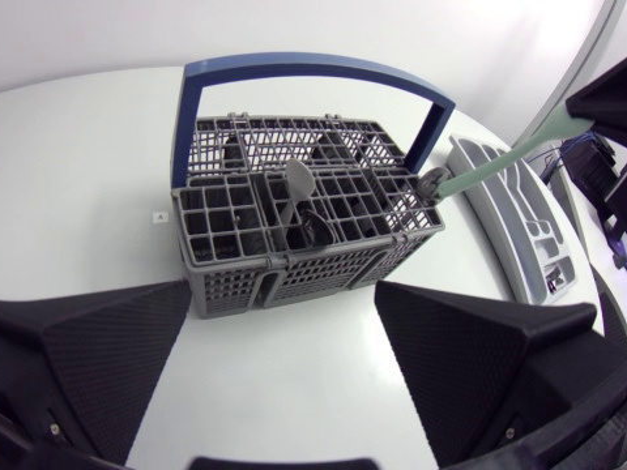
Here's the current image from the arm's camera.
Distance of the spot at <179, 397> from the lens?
The camera is 21.3 cm from the spot at <179, 397>.
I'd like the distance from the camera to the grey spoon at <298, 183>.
About 20.7 cm.
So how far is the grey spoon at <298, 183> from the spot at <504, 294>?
~40.1 cm
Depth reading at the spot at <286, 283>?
Maybe 23.9 cm.
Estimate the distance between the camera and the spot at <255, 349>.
Estimated at 26.1 cm.
